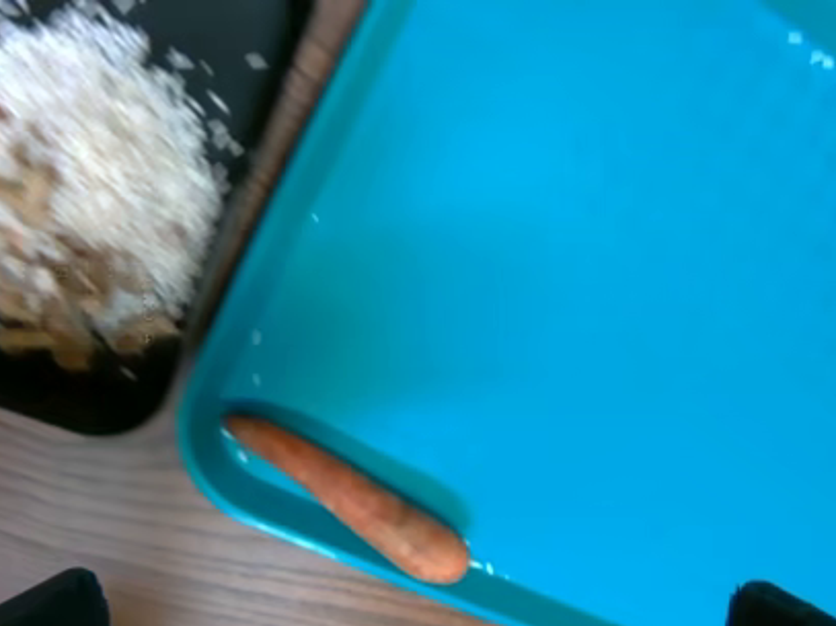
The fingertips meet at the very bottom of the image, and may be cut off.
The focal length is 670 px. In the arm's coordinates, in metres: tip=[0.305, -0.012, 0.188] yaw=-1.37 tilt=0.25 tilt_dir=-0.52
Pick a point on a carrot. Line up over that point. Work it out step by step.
Carrot: pixel (405, 534)
Going straight down, the gripper lands at: (341, 327)
Error right in the picture ≈ 0.025 m
Error up in the picture ≈ -0.085 m
Picture right, in the arm's axes = (cos(yaw), sin(yaw)) = (cos(-1.37), sin(-1.37)) = (0.199, -0.980)
Picture up, in the arm's axes = (-sin(yaw), cos(yaw)) = (0.980, 0.199)
Move = error right × picture right + error up × picture up = 0.025 × (0.199, -0.980) + (-0.085) × (0.980, 0.199) = (-0.078, -0.041) m
New position = tip + move = (0.305, -0.012) + (-0.078, -0.041) = (0.227, -0.053) m
Length of the move = √((-0.078)² + (-0.041)²) = 0.088 m
Lined up already (within 0.02 m)? 0.088 ≥ 0.02, so no
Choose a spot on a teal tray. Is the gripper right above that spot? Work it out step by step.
Teal tray: pixel (652, 296)
Going straight down, the gripper lands at: (341, 327)
Error right in the picture ≈ 0.138 m
Error up in the picture ≈ 0.012 m
Picture right, in the arm's axes = (cos(yaw), sin(yaw)) = (cos(-1.37), sin(-1.37)) = (0.199, -0.980)
Picture up, in the arm's axes = (-sin(yaw), cos(yaw)) = (0.980, 0.199)
Move = error right × picture right + error up × picture up = 0.138 × (0.199, -0.980) + 0.012 × (0.980, 0.199) = (0.039, -0.133) m
New position = tip + move = (0.305, -0.012) + (0.039, -0.133) = (0.344, -0.145) m
Length of the move = √(0.039² + (-0.133)²) = 0.139 m
Lined up (within 0.02 m)? 0.139 ≥ 0.02, so no
